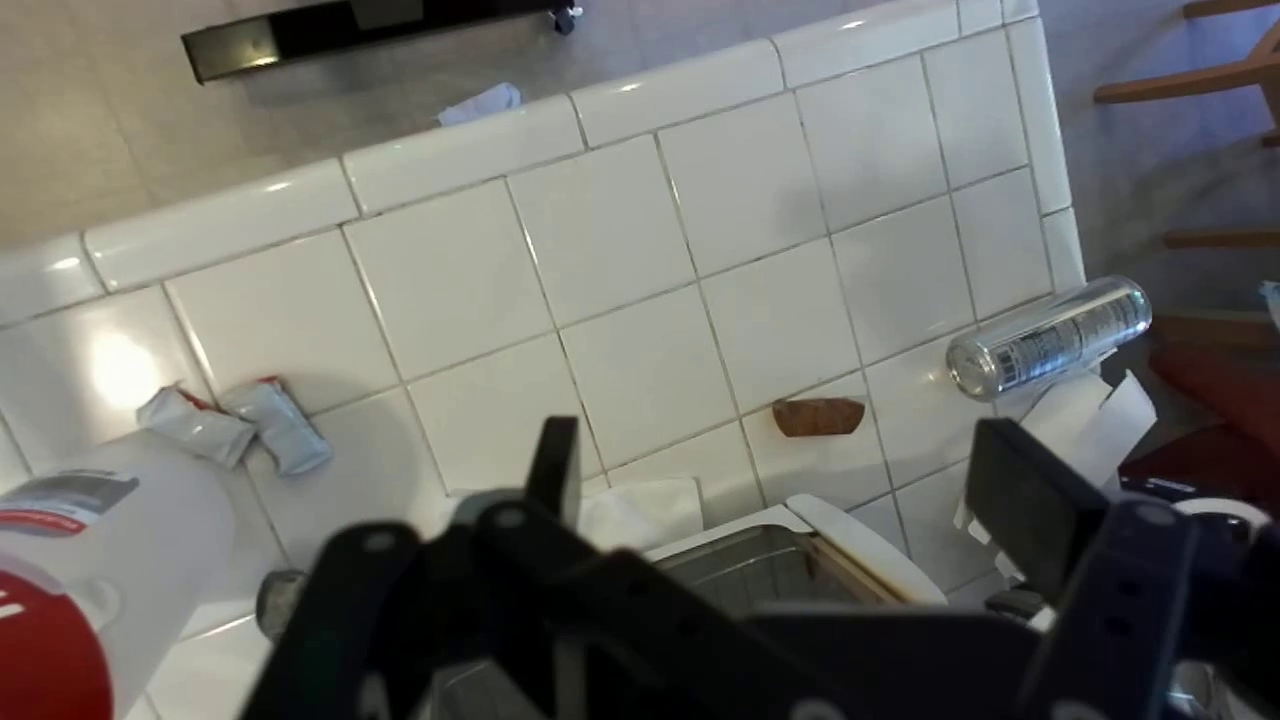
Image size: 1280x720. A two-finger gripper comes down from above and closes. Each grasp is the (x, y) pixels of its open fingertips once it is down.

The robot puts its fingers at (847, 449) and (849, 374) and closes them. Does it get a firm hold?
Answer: Yes

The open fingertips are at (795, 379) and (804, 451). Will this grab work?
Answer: Yes

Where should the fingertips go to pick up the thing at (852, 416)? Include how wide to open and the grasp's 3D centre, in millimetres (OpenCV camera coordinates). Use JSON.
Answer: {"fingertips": [[813, 384], [815, 444]], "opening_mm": 49, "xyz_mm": [135, 43, 577]}

